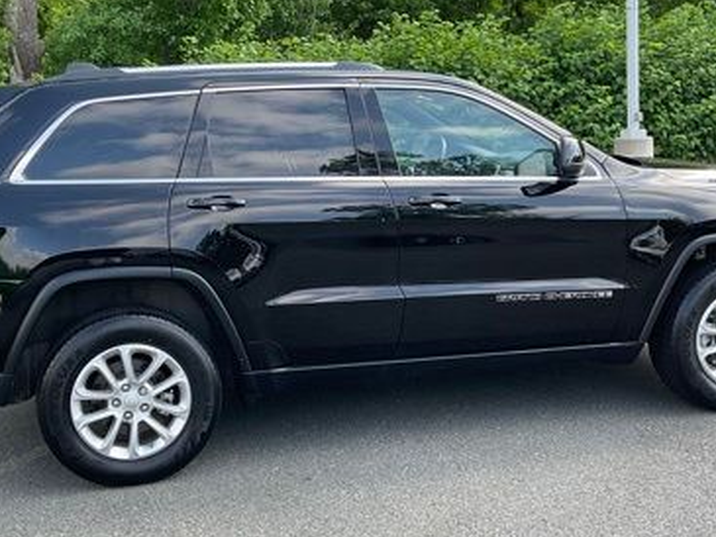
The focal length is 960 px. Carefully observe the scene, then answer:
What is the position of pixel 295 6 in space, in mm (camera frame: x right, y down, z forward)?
(-1565, -6518, 23605)

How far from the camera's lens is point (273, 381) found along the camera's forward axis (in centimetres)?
439

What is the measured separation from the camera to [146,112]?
431 centimetres

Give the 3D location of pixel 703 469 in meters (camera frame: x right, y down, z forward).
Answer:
(1.49, 0.87, 4.21)

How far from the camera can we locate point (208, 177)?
4284mm

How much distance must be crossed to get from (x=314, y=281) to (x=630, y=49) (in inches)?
487

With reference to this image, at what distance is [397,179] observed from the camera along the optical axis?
14.7ft

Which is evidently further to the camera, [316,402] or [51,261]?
[316,402]

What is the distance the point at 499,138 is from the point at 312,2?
20.1m

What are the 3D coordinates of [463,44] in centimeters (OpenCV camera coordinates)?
(189, -402, 1708)

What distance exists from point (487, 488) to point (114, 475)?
1.60 metres

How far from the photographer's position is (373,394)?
5361 mm

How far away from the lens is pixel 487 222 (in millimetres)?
4545

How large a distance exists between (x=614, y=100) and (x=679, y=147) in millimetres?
1563

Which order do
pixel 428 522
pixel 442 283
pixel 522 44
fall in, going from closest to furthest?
pixel 428 522 < pixel 442 283 < pixel 522 44

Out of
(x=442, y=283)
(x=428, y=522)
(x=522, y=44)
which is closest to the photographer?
(x=428, y=522)

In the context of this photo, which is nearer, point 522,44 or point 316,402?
point 316,402

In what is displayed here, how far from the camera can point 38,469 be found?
4.43m

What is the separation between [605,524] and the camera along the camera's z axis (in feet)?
12.2

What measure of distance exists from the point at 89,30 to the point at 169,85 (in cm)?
1781

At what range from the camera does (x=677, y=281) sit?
490 centimetres

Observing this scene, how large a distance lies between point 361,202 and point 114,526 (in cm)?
175
